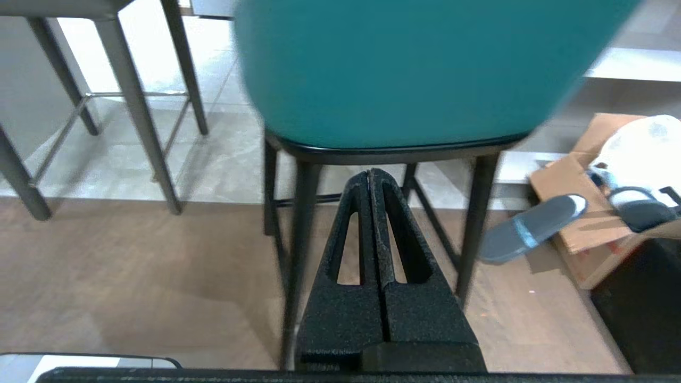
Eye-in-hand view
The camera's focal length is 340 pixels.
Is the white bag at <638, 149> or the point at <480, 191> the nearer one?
The point at <480, 191>.

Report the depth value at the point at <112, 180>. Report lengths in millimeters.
1095 millimeters.

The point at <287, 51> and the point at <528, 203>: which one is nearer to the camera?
The point at <287, 51>.

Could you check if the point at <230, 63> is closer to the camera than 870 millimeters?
No.

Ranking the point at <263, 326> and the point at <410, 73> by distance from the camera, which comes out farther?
The point at <263, 326>.

